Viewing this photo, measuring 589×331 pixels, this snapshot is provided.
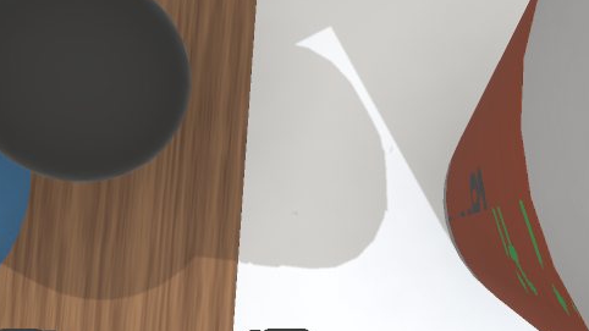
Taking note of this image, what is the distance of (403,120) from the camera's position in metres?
0.154

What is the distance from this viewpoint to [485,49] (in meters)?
0.151

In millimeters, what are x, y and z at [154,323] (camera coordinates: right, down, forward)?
(-42, 48, 163)

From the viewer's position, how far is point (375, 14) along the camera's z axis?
160 mm

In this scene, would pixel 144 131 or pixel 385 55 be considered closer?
pixel 144 131

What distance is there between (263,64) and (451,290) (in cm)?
8.7

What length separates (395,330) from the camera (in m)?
0.148

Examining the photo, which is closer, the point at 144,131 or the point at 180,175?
the point at 144,131

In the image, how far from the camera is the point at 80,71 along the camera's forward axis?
119mm

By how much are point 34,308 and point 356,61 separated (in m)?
0.128

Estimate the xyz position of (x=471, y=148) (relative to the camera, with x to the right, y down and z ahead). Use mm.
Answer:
(26, -3, 78)

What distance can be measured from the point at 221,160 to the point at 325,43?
0.156ft

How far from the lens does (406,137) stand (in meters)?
0.153

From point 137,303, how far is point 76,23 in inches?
3.40

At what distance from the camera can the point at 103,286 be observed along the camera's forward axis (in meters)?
0.168

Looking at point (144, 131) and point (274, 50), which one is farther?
point (274, 50)

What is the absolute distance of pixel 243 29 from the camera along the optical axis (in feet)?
0.551

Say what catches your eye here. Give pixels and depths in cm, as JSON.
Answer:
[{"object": "ball", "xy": [73, 72], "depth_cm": 11.9}]
